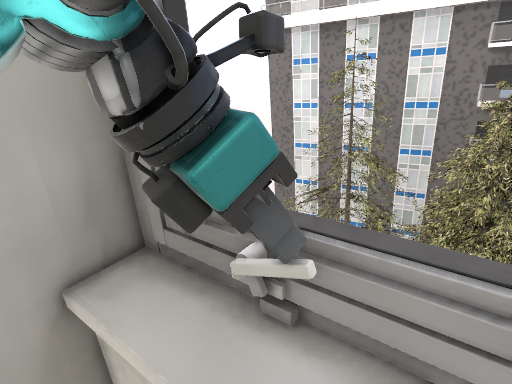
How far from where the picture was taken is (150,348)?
311mm

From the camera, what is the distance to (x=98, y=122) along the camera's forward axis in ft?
1.32

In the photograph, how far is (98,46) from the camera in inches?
5.19

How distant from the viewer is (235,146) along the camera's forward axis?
6.16 inches

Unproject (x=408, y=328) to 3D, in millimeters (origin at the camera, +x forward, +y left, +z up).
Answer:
(247, -121, -108)

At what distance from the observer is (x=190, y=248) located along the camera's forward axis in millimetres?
404

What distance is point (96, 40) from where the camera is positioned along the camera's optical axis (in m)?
0.13

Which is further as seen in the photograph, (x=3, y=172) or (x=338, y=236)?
(x=3, y=172)

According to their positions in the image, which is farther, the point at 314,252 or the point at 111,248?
the point at 111,248

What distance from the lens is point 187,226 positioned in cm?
19.2

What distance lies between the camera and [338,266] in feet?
0.92

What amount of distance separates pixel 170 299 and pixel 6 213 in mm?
205

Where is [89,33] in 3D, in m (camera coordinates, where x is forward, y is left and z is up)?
(0.126, 0.067, 0.064)

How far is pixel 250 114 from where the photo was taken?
0.519 feet

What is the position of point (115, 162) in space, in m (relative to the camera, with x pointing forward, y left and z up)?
(0.432, 0.195, 0.041)

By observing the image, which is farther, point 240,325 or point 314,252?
point 240,325

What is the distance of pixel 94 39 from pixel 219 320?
0.29m

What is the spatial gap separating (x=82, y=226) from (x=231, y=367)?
0.881 ft

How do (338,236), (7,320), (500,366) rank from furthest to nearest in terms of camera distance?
(7,320) > (338,236) > (500,366)

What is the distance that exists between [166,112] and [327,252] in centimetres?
20.0

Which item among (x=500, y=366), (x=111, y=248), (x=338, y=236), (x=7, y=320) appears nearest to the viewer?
(x=500, y=366)

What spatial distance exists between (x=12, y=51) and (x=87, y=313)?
330 millimetres

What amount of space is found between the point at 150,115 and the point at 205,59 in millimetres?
44
